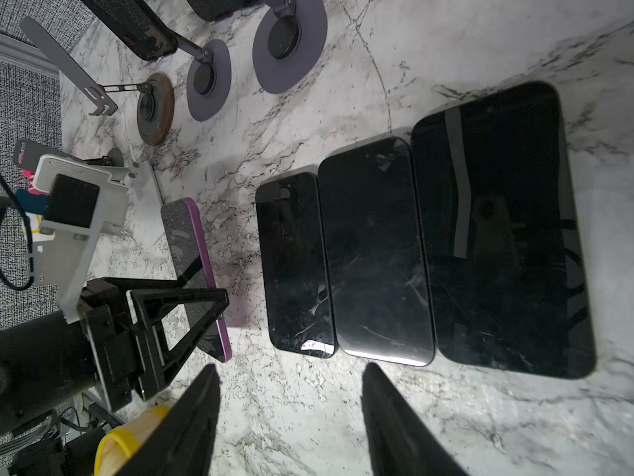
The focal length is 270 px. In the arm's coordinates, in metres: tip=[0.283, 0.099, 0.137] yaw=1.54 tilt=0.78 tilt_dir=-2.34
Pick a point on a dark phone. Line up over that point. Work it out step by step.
Dark phone: at (377, 276)
Where the gripper would land: (382, 308)
Offset right in the picture: about -0.004 m
Offset up in the picture: about 0.020 m
Picture right, in the arm's axes = (cos(yaw), sin(yaw)) = (cos(1.54), sin(1.54)) = (0.031, 1.000)
Picture up, in the arm's axes = (-sin(yaw), cos(yaw)) = (-1.000, 0.031)
Move = offset right * picture right + offset up * picture up = -0.004 * (0.031, 1.000) + 0.020 * (-1.000, 0.031) = (-0.020, -0.003) m
New position = tip + move = (0.283, 0.099) + (-0.020, -0.003) = (0.263, 0.096) m
Distance to move = sqrt((-0.020)^2 + (-0.003)^2) = 0.02022 m
Already lined up (within 0.02 m)? 0.02022 >= 0.02, so no
